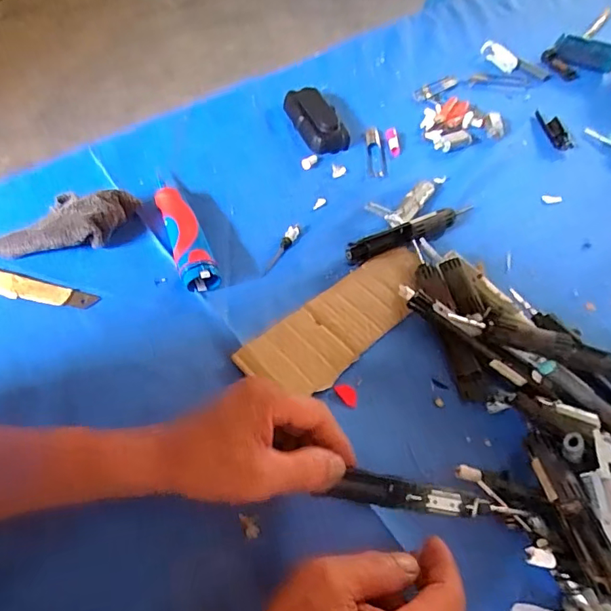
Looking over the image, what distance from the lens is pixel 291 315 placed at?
440 millimetres

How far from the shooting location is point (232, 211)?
1.687 ft

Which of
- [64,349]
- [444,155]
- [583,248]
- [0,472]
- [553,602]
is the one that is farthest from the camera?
[444,155]

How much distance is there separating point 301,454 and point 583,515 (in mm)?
201

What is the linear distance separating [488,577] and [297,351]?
0.679 ft

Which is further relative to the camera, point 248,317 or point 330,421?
point 248,317

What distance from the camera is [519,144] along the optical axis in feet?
2.18

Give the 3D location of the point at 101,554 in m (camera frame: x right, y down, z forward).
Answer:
(-0.130, 0.160, 0.288)

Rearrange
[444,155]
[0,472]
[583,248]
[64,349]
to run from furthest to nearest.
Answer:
[444,155]
[583,248]
[64,349]
[0,472]

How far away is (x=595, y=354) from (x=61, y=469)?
0.42 meters

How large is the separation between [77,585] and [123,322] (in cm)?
21.2

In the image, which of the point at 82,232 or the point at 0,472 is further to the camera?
the point at 82,232

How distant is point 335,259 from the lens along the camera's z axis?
498 mm

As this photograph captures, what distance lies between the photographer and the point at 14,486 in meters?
0.27

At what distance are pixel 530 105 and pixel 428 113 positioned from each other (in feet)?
0.50

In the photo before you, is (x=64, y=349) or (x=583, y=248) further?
(x=583, y=248)

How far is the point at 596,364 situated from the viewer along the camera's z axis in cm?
44.0

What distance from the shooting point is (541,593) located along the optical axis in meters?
0.34

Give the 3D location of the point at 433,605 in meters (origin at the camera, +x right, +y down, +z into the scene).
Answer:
(0.066, 0.159, 0.266)

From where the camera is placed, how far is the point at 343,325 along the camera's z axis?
447mm

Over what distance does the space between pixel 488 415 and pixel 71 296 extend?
1.217 feet

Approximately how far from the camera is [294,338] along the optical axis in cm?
42.6

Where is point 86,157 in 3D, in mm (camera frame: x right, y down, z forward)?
(-250, -169, 527)
